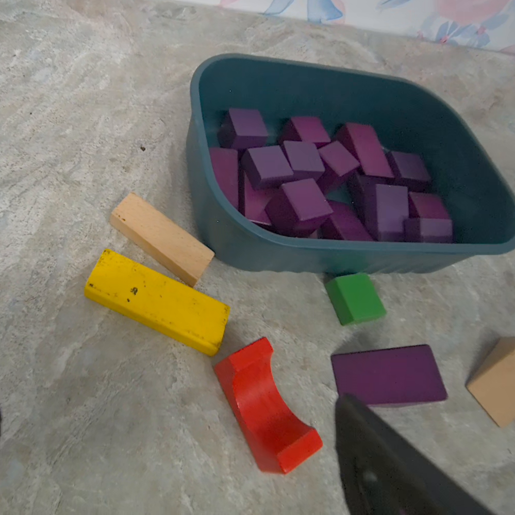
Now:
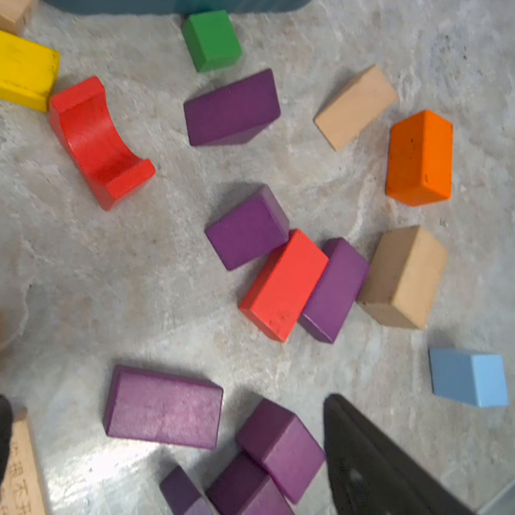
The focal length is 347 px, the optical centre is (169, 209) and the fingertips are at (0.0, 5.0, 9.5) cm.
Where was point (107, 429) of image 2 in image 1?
out of view
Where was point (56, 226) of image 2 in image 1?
[214, 482]
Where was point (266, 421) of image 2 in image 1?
out of view
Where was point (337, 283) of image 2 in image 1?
out of view
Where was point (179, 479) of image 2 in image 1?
out of view
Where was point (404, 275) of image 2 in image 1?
out of view
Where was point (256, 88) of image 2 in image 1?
[415, 363]
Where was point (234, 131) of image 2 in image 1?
[392, 401]
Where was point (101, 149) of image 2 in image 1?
[265, 408]
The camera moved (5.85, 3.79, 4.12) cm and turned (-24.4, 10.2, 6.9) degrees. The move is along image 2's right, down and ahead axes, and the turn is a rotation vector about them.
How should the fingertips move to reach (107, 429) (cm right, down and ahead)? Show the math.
In image 1: out of view, so can't triangulate
Depth ~ 16.5 cm
Right of the camera ~ -2.9 cm
Down from the camera ~ 9.7 cm
From the fingertips = (right, down, depth) - fingertips = (-2.9, 9.7, 16.5) - (0.0, 5.0, 9.5) = (-2.9, 4.7, 7.0) cm
If I closed now, would that point be between the fingertips? no
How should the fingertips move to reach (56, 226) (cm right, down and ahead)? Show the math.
In image 1: (214, 482)
Lens distortion: small
Corrected for the turn = (214, 482) rotated by (24.4, -10.2, -6.9) degrees = (167, 290)
Shift in x = 167 - 56 = 111 px
Pixels from centre = 167 - 169 = -2 px
Depth = (focal length * move right - pixels from centre * move ahead) / shift = (347 * 5.85 - (-2) * 4.12) / 111 = (2029.95 - (-8.24)) / 111 = 2038.19 / 111 = 18.4 cm
Right of the camera = (x - centre x) * depth / focal length = (56 - 169) * 18.4 / 347 = -6.0 cm
Down from the camera = (y - centre y) * depth / focal length = (226 - 209) * 18.4 / 347 = 0.9 cm
From the fingertips = (right, down, depth) - fingertips = (-6.0, 0.9, 18.4) - (0.0, 5.0, 9.5) = (-6.0, -4.1, 8.9) cm
If I closed now, would that point be between the fingertips? no
